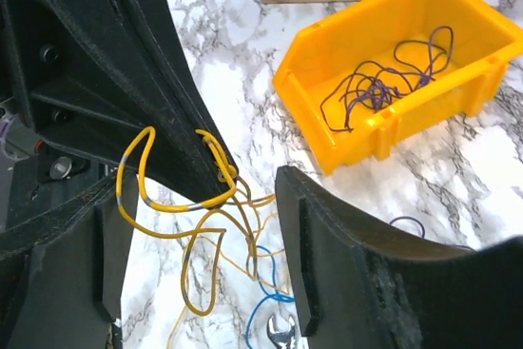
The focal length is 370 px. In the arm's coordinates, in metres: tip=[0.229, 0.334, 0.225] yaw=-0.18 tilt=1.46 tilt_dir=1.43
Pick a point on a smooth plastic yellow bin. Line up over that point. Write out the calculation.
Smooth plastic yellow bin: pixel (354, 138)
Where the gripper would land: (206, 175)
Error right in the picture ~ 0.074 m
Error up in the picture ~ 0.085 m
Picture right, in the arm's axes = (cos(yaw), sin(yaw)) = (cos(-0.18), sin(-0.18)) = (0.984, -0.179)
Picture up, in the arm's axes = (-sin(yaw), cos(yaw)) = (0.179, 0.984)
Move = error right * picture right + error up * picture up = 0.074 * (0.984, -0.179) + 0.085 * (0.179, 0.984) = (0.088, 0.070) m
New position = tip + move = (0.229, 0.334) + (0.088, 0.070) = (0.317, 0.404) m
Length of the move = sqrt(0.088**2 + 0.070**2) = 0.112 m
Already lined up (within 0.02 m)? 0.112 >= 0.02, so no
